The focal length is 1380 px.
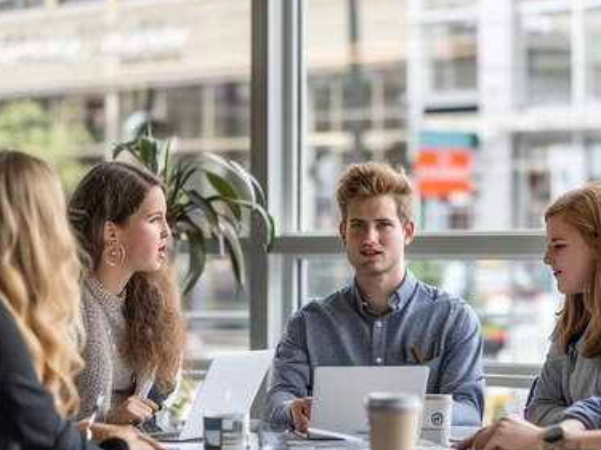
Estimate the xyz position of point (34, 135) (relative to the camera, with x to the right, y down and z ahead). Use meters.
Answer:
(-1.23, -0.42, 6.50)

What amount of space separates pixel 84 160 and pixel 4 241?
4.42 m

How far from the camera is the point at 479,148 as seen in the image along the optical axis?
595 cm

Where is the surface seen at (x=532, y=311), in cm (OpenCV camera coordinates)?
(82, 31, 485)

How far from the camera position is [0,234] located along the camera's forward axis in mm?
2302

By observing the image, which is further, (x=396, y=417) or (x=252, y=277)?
(x=252, y=277)

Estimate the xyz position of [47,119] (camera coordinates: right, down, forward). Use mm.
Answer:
(-1190, -497, 6581)

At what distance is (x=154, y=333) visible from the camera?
133 inches

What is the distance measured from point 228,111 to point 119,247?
7.88 feet

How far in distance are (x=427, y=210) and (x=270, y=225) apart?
1.44 metres

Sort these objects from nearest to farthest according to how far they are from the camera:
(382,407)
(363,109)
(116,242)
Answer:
(382,407), (116,242), (363,109)

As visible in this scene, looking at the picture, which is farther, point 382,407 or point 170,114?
point 170,114

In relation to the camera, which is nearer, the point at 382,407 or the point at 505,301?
the point at 382,407

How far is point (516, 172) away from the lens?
5.81 meters

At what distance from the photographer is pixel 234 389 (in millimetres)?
2879

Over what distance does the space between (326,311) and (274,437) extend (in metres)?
0.68

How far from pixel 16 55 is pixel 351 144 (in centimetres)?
171

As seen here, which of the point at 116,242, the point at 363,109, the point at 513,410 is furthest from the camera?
the point at 363,109

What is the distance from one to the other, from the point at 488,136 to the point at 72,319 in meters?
3.79

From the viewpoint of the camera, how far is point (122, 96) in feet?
21.5

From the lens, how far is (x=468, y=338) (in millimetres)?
3467

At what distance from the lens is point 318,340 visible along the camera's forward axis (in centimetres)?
355

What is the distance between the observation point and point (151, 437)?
2.80 metres
